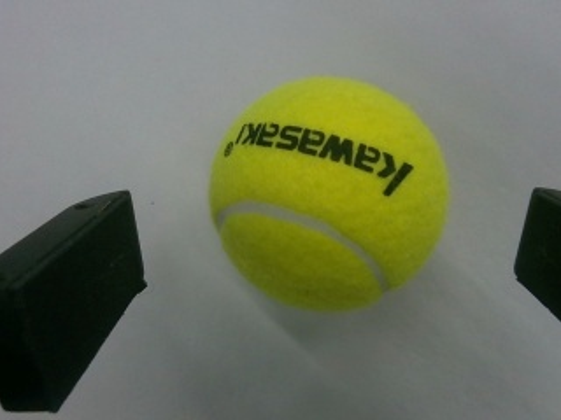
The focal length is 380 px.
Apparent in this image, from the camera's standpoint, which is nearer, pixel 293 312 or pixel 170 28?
pixel 293 312

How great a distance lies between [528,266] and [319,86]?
0.064 meters

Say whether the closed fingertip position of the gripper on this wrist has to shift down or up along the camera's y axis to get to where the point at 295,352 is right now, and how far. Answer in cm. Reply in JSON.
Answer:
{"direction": "down", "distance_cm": 4.6}

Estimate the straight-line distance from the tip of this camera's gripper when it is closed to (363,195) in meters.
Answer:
0.032

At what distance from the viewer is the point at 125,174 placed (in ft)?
0.515

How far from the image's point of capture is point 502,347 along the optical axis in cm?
13.0

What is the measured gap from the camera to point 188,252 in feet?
0.488

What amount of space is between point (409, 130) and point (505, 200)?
0.075 m

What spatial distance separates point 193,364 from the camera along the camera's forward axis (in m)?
0.142

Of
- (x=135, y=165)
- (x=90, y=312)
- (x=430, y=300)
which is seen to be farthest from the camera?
(x=135, y=165)

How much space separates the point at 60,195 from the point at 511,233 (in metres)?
0.176

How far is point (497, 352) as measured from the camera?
13.0 cm

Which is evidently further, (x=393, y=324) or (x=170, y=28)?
(x=170, y=28)

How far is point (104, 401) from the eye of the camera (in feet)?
0.470

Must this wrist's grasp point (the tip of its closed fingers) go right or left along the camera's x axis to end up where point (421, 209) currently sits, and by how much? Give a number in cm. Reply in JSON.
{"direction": "right", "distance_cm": 1.8}

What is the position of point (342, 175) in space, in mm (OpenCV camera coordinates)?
(14, -7, 81)

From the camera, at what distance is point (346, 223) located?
82mm

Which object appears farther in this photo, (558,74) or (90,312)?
(558,74)

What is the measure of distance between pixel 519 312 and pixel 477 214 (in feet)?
0.124

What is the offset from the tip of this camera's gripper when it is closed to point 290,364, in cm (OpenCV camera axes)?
(-1.1, 5.0, 2.6)

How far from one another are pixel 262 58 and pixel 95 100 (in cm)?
7.2

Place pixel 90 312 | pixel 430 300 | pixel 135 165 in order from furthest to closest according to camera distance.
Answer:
pixel 135 165 > pixel 430 300 > pixel 90 312

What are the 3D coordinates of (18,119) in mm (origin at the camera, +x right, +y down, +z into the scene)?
(-110, -38, 166)

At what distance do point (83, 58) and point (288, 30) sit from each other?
0.292 feet

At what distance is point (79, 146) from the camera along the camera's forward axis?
16.1cm

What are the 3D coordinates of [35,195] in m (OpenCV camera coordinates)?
(-0.099, -0.006, 0.160)

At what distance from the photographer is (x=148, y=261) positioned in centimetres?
15.0
